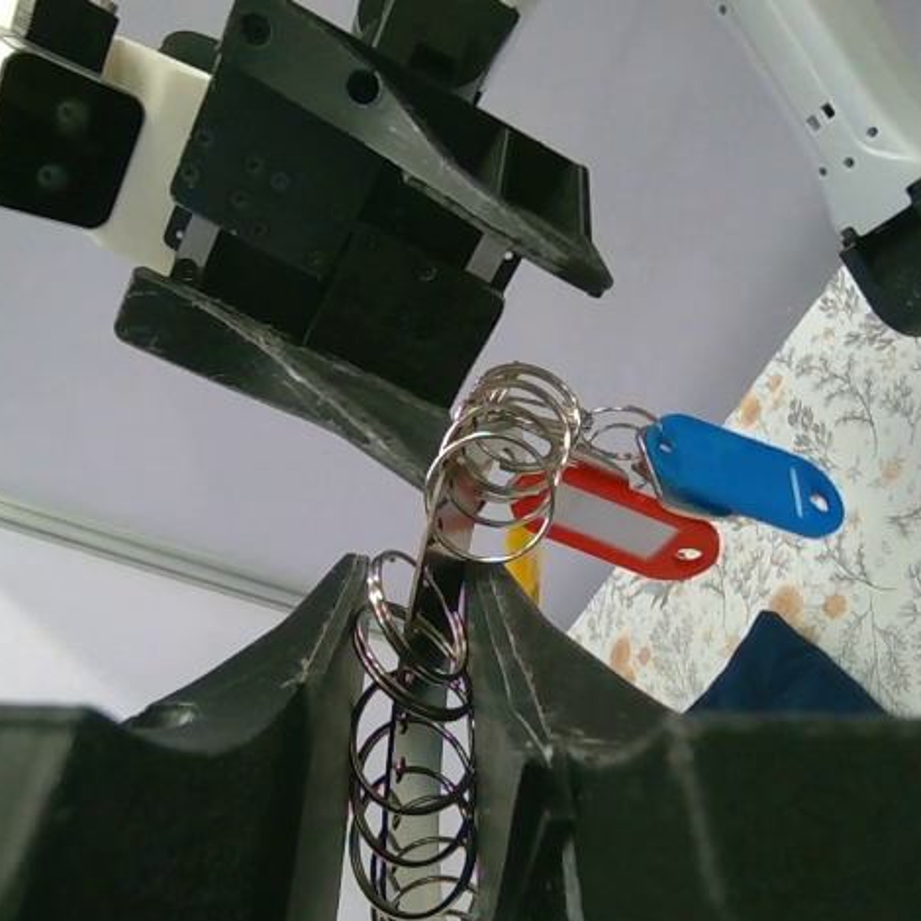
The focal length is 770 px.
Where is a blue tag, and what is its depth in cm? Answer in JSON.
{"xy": [712, 469], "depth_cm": 16.5}
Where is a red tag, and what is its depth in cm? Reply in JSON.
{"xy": [608, 520], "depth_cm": 16.2}
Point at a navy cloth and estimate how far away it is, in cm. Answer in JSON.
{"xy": [782, 675], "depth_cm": 54.6}
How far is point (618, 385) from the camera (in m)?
0.841
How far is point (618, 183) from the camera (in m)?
0.710
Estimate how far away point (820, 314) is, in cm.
69.2
